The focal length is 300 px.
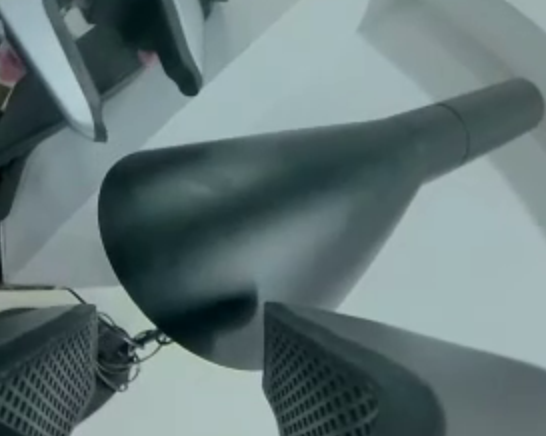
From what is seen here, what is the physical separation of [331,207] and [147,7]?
156 mm

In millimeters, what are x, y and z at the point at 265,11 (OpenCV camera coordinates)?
(4, -375, 482)

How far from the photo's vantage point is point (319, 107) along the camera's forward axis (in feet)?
2.08

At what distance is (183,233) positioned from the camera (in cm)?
10.3

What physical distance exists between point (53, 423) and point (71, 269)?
98.6 centimetres

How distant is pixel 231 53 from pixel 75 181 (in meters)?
0.52

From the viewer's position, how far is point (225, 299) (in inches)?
4.25

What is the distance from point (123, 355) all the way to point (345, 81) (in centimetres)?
63.3

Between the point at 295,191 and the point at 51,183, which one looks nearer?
the point at 295,191

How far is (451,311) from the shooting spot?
1.720 ft

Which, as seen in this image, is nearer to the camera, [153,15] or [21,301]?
[153,15]

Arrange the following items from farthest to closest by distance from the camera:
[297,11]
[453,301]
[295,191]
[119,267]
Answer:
1. [453,301]
2. [297,11]
3. [295,191]
4. [119,267]

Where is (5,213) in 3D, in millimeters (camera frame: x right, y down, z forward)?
(-664, 17, 577)

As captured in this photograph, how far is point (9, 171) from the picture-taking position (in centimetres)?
51.8

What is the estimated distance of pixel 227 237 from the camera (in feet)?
0.36

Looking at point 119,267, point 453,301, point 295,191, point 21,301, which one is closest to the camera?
point 119,267

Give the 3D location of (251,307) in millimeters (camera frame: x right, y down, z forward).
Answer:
(-8, 35, 121)

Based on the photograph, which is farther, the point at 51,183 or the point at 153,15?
the point at 51,183

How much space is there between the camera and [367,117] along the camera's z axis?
59.8 cm

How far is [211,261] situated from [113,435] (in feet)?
1.61

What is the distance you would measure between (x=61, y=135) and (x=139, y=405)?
2.446 feet

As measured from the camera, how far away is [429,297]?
539 mm

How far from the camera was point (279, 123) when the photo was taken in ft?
2.18
